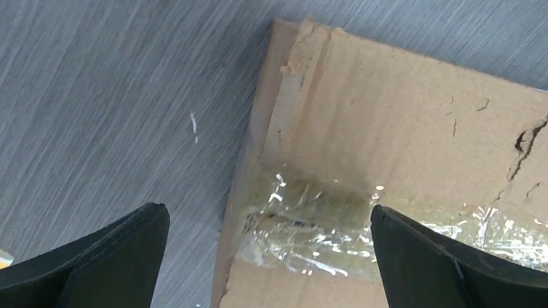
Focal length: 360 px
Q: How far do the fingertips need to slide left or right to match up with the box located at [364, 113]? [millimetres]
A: 38 mm right.
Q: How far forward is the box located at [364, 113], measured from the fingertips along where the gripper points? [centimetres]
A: I'd say 2.3 cm.
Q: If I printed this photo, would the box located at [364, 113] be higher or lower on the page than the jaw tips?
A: In the photo, the box located at [364, 113] appears higher than the jaw tips.
